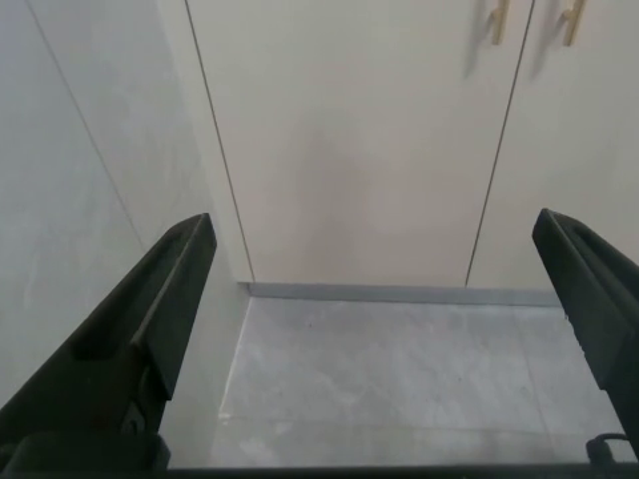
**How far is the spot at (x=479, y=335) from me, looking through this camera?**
Estimated at 83.0 centimetres.

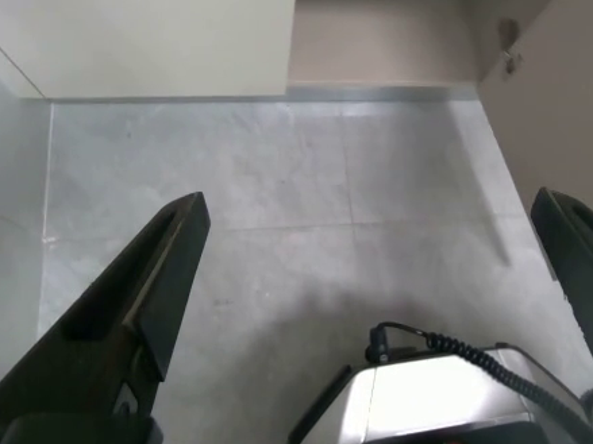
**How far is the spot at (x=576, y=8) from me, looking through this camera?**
Estimated at 55.5 centimetres.

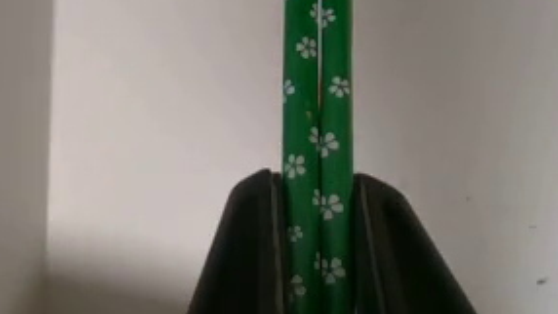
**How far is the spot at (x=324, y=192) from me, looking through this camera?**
Estimated at 12.8 centimetres.

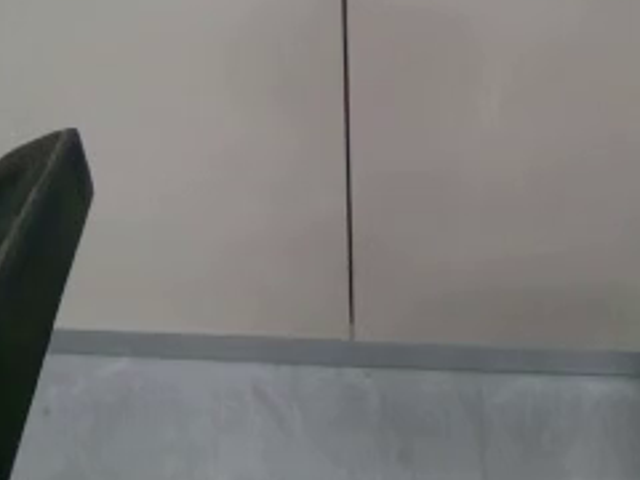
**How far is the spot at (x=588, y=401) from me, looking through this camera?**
Estimated at 81.4 centimetres.

